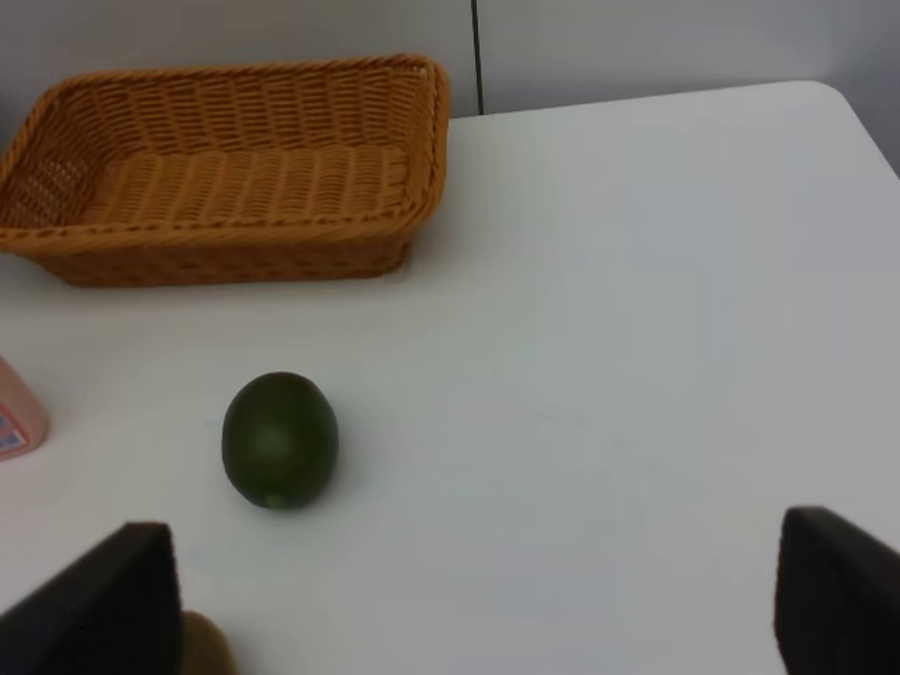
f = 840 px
[request] the avocado, width
Give it in centimetres. Answer in JSON.
[reply] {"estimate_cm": 5.7}
[request] What depth does the camera see the avocado at? Give it in centimetres. Answer in JSON.
[reply] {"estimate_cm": 40.9}
